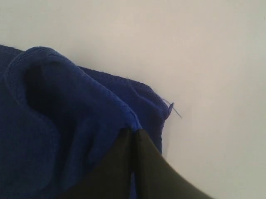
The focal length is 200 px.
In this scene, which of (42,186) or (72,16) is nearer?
(42,186)

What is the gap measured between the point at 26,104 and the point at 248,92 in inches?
8.27

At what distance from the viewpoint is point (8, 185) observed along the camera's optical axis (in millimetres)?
177

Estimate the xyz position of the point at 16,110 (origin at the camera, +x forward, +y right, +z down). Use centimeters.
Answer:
(18.7, -10.5, 1.8)

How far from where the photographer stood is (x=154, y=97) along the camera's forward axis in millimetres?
190

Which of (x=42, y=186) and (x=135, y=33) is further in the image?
(x=135, y=33)

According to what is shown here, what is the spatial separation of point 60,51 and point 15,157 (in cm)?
10.8

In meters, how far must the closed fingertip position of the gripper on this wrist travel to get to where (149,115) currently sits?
0.069

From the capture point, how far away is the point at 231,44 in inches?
8.35

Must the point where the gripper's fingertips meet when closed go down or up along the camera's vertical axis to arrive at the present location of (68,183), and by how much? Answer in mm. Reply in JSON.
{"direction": "down", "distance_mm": 46}

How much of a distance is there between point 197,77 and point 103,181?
6.46 inches

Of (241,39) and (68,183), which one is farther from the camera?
(241,39)

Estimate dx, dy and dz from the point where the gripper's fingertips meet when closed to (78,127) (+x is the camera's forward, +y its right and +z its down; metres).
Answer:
(0.059, -0.047, 0.000)

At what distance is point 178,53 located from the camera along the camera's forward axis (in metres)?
0.211

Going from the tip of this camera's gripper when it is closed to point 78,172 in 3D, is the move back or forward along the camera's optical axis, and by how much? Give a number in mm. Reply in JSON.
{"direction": "forward", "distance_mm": 53}

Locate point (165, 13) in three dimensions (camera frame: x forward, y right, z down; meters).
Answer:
(0.218, 0.035, -0.082)

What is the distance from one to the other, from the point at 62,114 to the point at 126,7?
0.424ft

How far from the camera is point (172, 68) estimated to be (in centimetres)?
20.9

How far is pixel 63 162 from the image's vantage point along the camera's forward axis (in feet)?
0.589

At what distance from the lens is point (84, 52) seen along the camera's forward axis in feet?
0.696

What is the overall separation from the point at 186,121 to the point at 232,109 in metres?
0.046

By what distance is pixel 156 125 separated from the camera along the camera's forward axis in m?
0.186

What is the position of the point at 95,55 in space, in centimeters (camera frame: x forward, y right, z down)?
(21.2, -3.8, -3.7)

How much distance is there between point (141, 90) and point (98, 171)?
0.412 feet

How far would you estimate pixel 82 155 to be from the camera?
0.175 m
